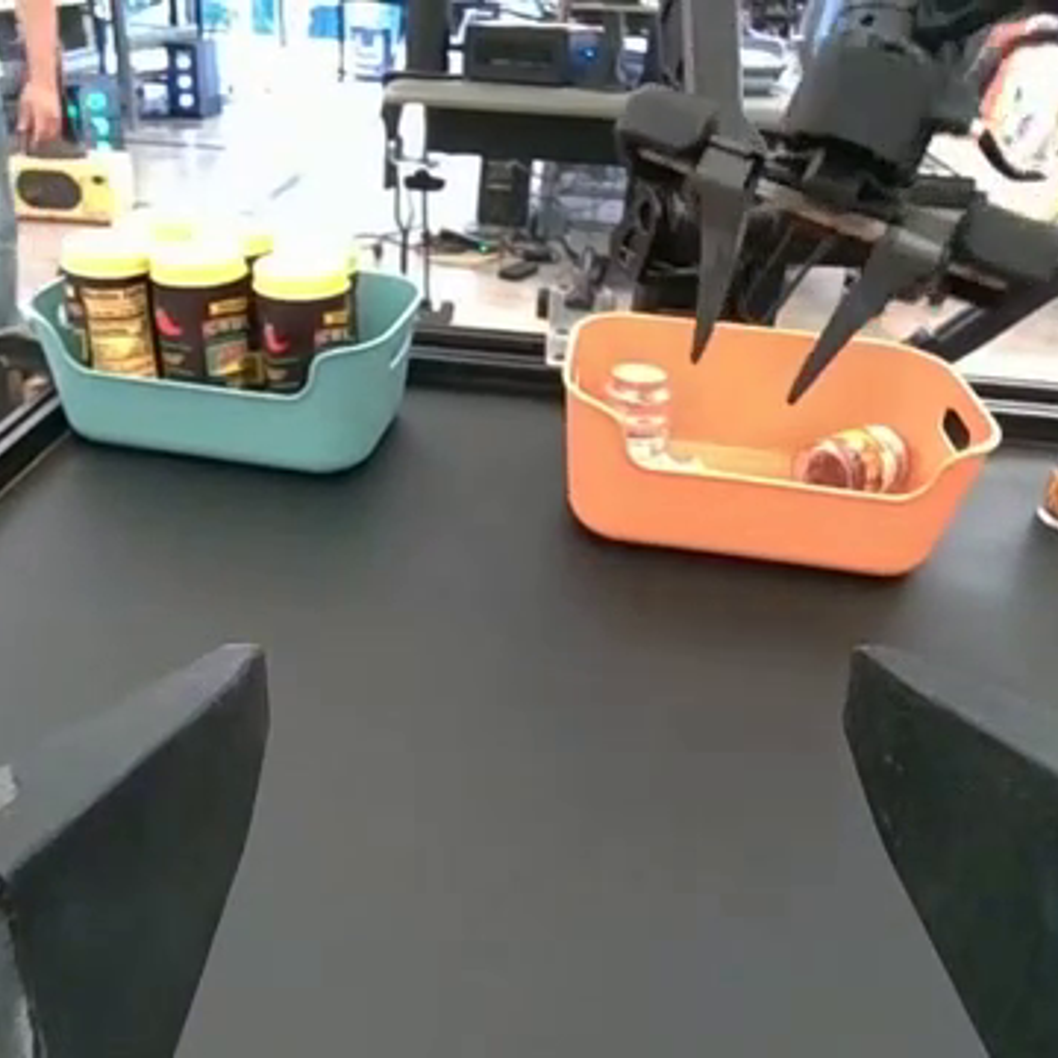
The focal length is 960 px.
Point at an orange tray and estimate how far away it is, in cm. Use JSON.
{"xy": [727, 509], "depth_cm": 46.3}
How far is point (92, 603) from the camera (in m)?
0.423
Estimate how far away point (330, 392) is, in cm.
50.0
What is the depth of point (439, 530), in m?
0.496
